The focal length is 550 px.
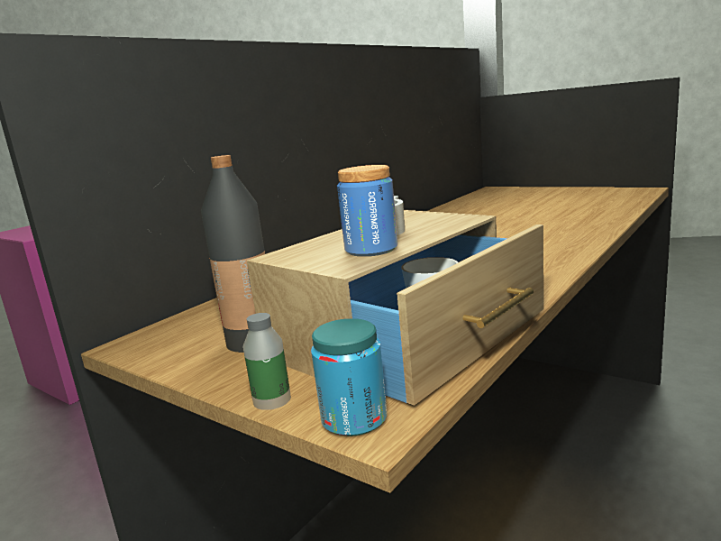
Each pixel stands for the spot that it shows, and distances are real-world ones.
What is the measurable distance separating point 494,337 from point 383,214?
0.24 meters

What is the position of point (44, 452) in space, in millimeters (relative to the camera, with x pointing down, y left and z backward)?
(669, 1163, -2012)

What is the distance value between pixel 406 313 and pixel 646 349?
1.72m

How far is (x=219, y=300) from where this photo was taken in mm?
883

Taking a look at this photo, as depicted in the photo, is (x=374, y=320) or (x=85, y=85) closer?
(x=374, y=320)

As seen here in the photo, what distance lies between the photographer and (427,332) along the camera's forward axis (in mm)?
672

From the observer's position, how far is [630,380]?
6.792 ft

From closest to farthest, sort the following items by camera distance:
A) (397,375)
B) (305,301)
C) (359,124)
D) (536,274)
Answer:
1. (397,375)
2. (305,301)
3. (536,274)
4. (359,124)

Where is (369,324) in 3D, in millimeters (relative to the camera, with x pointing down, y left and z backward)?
(63, -11, -642)

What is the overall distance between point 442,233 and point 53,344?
2017mm

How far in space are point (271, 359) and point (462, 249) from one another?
1.447 ft

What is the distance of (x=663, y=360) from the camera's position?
219.4cm

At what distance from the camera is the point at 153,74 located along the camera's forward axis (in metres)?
1.03

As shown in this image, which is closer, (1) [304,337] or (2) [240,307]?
(1) [304,337]

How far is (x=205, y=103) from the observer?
3.711ft

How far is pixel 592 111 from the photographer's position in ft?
6.19

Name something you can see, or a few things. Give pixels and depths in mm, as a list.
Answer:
- bottle (266,363): 691 mm
- jar (349,376): 605 mm

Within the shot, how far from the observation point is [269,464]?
4.538ft
